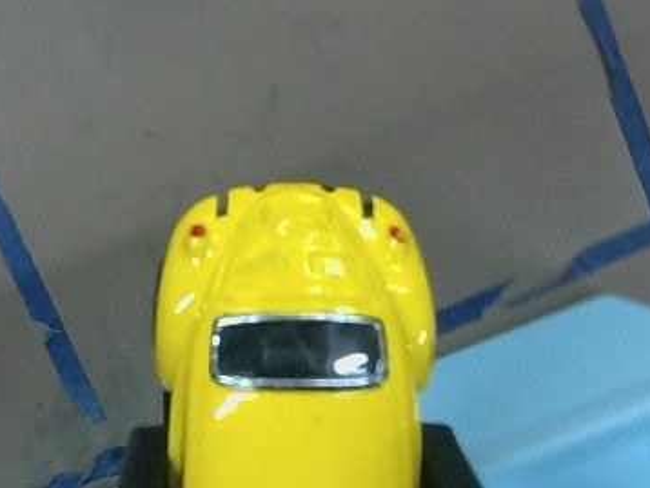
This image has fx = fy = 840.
As far as I can tell, the surface at (x=601, y=381) is 277mm from the camera.
As far as I can tell, the surface at (x=158, y=165) is 314mm from the camera.
As far as I can tell, the surface at (x=24, y=122) is 304mm from the camera.
As far as I can tell, the surface at (x=587, y=169) is 333mm from the camera.
As far as I can tell, the surface at (x=77, y=398) is 328mm from the camera.
As far as I can tell, the surface at (x=260, y=258) is 133mm from the camera.
The surface at (x=596, y=69) has a depth from the camera of 325mm.
The straight-line distance between the surface at (x=601, y=381) and the surface at (x=596, y=69) is 120mm.
